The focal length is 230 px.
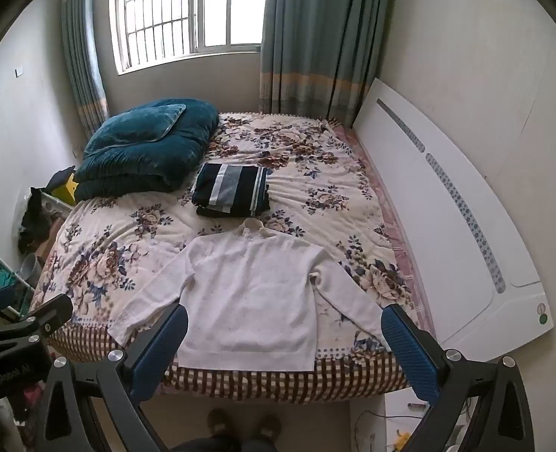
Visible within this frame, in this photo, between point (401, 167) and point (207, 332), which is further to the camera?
point (401, 167)

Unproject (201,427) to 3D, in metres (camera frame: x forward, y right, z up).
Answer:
(0.766, -0.390, -0.976)

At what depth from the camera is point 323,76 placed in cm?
147.4

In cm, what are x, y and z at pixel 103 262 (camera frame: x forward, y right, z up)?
(78.4, -75.5, -13.9)

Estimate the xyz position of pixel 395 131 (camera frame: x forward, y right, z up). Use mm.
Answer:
(1133, 670, 559)

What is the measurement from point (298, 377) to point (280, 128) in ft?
4.628

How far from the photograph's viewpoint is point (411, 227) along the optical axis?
3.156ft

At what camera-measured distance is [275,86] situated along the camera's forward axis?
154.3 cm

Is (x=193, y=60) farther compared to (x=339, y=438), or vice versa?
(x=193, y=60)

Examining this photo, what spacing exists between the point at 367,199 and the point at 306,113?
103.0 cm

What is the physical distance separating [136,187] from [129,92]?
1.414 m

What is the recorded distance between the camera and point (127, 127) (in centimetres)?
103.7

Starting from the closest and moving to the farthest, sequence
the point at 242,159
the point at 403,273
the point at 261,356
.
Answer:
1. the point at 261,356
2. the point at 403,273
3. the point at 242,159

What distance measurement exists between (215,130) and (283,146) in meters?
0.471

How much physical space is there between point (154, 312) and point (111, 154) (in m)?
0.871

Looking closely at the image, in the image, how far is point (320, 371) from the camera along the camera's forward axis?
23.51 inches

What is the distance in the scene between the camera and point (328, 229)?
3.199ft

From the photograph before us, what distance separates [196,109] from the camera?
4.087 feet

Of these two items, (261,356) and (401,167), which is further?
(401,167)

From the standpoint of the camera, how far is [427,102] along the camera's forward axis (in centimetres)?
88.3

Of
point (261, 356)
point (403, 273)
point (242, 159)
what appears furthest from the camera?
point (242, 159)

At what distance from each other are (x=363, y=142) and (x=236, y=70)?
3.757 ft

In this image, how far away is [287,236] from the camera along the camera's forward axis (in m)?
0.911
